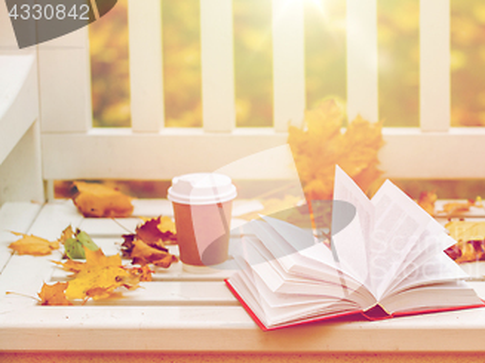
[request] Which object is longer along its longest side, the paper coffee cup or the white plastic cup lid?
[reply] paper coffee cup
[request] Actual length of the red book cover, please. Report lengths in mm. Roughly is fine.
[reply] 268
